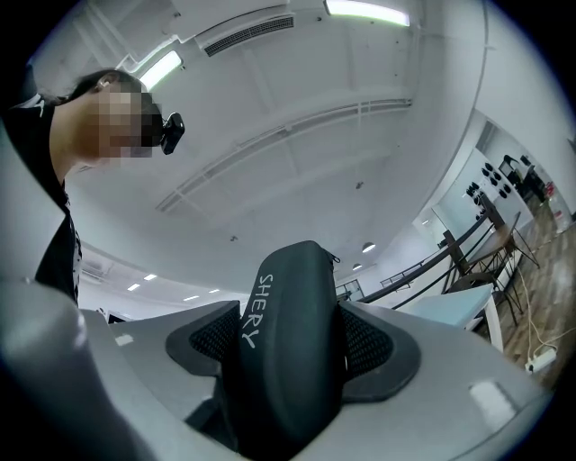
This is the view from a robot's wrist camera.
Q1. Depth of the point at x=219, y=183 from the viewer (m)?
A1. Roughly 2.569 m.

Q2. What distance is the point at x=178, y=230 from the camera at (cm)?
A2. Roughly 281.7 cm.

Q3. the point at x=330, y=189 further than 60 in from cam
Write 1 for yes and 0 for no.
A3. 1

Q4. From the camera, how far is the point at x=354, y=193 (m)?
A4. Roughly 3.942 m.

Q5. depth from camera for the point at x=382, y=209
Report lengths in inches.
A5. Roughly 178.7 in.

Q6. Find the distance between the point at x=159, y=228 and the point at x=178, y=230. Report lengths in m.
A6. Roughly 0.454 m.

